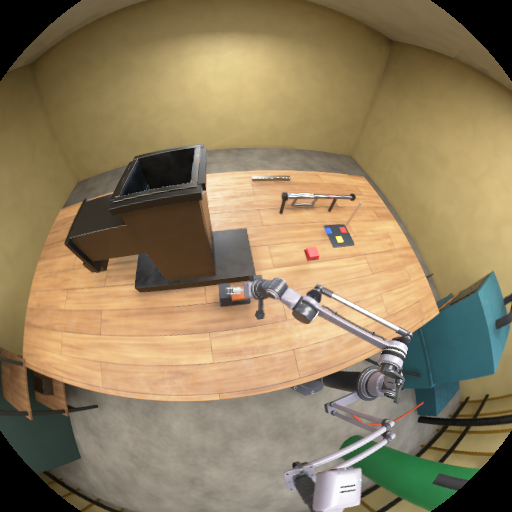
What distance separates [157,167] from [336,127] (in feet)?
12.501

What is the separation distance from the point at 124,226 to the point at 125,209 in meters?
0.122

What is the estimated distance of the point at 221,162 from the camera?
278.7 centimetres

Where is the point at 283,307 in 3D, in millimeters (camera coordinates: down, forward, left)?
(227, 796, -121)

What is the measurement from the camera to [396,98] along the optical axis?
1732mm

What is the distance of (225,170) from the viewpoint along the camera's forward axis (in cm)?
266.7

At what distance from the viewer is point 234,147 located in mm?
3070

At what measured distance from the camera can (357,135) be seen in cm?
302.6

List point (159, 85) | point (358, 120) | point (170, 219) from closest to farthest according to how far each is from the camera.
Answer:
1. point (170, 219)
2. point (159, 85)
3. point (358, 120)

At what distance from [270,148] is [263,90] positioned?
1182mm

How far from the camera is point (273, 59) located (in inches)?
66.23

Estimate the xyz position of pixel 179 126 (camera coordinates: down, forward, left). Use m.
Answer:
(-2.193, 2.448, 1.295)

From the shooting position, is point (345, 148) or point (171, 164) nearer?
point (171, 164)

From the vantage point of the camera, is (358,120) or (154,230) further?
(358,120)

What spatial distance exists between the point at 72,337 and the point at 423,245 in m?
4.011

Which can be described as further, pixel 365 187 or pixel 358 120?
pixel 358 120

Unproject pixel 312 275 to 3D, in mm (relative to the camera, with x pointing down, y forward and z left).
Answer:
(96, 889, -278)

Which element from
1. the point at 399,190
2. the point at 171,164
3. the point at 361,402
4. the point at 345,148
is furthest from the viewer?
the point at 345,148

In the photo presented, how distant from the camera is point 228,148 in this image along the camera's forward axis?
3.064 metres

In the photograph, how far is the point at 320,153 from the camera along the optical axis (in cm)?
331.5

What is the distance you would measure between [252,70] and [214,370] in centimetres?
347.9

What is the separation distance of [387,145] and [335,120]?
43.63 inches

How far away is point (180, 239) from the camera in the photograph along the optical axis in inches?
20.80
